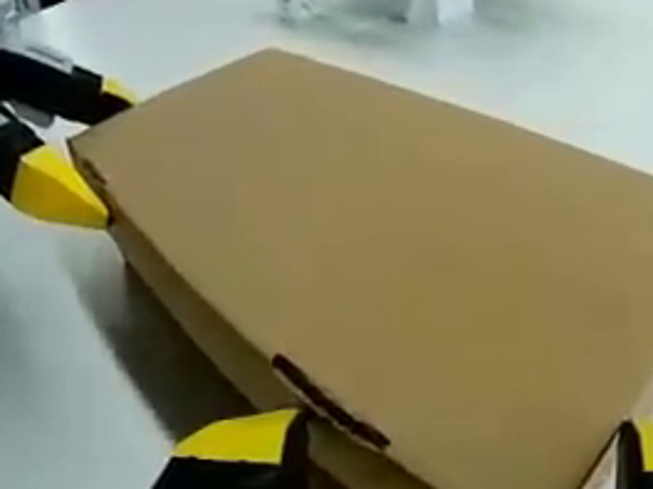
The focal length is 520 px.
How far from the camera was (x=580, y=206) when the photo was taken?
0.157m

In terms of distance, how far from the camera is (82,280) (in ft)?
1.062

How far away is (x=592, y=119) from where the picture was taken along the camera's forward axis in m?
0.402

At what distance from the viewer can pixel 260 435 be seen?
4.06 inches

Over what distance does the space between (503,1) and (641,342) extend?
770 millimetres

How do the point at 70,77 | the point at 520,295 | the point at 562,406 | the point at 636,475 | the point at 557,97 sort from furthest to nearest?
1. the point at 557,97
2. the point at 70,77
3. the point at 520,295
4. the point at 562,406
5. the point at 636,475

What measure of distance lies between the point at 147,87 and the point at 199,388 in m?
0.439

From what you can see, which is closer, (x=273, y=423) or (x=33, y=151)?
(x=273, y=423)

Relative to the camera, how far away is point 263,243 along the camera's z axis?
171mm

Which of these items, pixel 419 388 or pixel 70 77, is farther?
pixel 70 77

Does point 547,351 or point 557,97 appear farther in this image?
point 557,97

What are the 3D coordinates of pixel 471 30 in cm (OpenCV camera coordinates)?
(18.1, -27.7, 61.6)

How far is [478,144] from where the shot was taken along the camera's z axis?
19.4 cm

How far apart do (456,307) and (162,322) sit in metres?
0.201

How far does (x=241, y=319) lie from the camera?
0.481 feet

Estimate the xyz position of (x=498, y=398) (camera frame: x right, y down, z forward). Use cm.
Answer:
(3.8, 3.7, 11.3)

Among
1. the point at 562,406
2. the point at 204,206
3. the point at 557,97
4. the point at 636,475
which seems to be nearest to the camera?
the point at 636,475

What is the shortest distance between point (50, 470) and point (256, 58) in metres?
0.256

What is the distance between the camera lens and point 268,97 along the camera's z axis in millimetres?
257

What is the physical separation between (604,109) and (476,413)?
40.3cm

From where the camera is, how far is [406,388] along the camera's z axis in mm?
120

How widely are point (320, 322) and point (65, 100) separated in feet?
0.768

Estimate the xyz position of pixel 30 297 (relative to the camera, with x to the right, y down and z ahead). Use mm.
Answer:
(-205, 42, 316)
